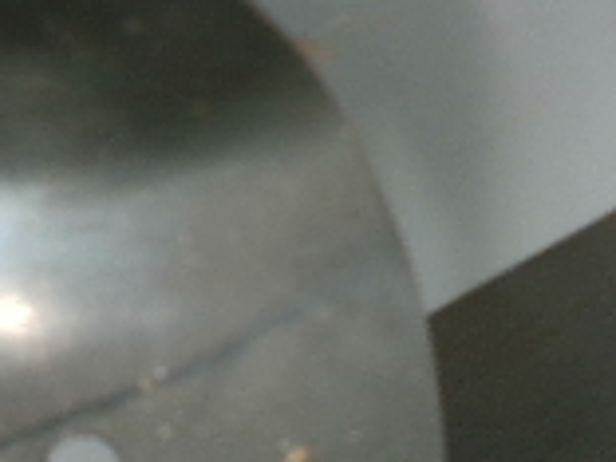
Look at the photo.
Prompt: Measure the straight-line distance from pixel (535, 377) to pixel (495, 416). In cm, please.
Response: about 1.6 cm

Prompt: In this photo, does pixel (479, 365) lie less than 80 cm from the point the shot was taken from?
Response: yep

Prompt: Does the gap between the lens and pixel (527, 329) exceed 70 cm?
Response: nope

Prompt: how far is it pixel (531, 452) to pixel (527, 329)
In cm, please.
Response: about 3.8 cm

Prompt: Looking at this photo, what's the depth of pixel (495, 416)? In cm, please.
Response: about 35.6 cm

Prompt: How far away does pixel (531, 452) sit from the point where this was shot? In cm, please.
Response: about 34.3 cm

